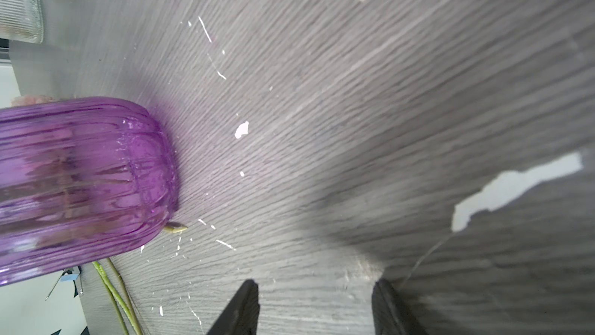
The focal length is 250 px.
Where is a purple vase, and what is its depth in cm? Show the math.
Position in the image: (76, 185)
Endpoints: (56, 102), (78, 264)
Span in the image = sqrt((78 - 56)**2 + (264 - 102)**2) = 163 px
True span ~ 8.7 cm
Distance = focal length * true span / span in the image = 250 * 8.7 / 163 = 13.3 cm
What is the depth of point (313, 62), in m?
0.099
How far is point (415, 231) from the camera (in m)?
0.084
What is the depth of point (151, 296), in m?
0.261
